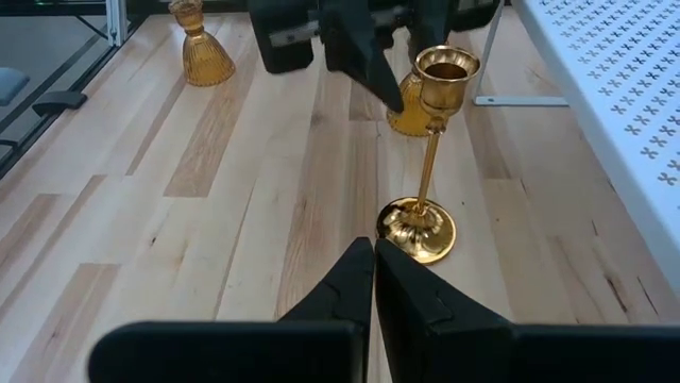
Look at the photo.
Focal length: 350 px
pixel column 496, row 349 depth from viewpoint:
36 millimeters.
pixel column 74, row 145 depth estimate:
390 millimeters.
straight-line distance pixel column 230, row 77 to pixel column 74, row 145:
199 millimeters.
